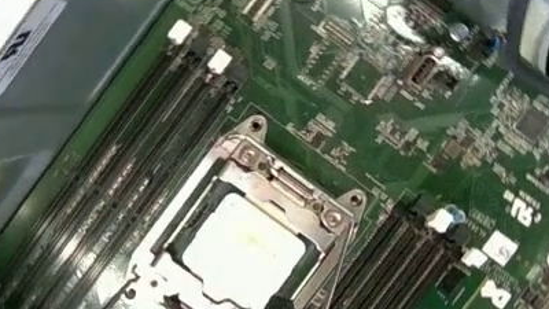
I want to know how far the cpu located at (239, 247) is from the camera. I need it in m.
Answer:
0.238 metres.
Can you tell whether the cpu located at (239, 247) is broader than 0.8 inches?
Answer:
Yes.
